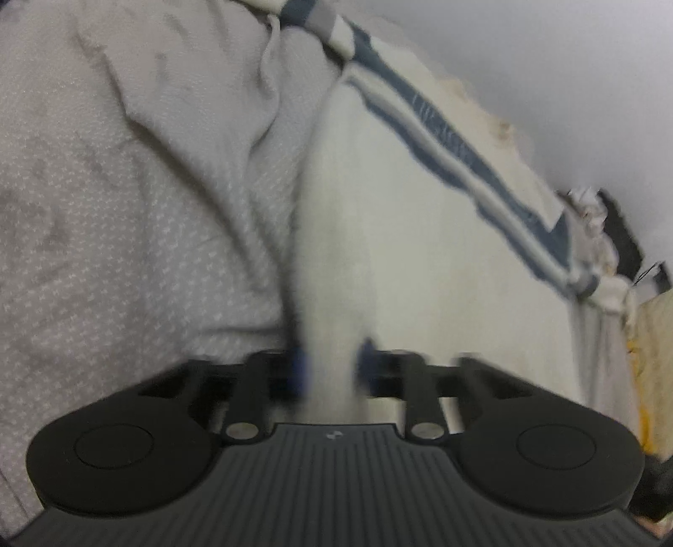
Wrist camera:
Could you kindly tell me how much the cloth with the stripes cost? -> I'm sorry, but the photo can't show how much the cloth cost.
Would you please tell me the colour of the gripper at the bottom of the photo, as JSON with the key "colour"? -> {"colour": "black"}
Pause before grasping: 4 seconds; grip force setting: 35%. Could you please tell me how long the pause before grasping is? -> The pause before grasping is 4 seconds.
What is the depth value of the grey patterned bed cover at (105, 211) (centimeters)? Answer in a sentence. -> I'd estimate 13.1 cm.
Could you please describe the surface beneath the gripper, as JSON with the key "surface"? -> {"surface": "soft, wrinkled fabric with a small repeating pattern, partly covered by a striped cloth"}
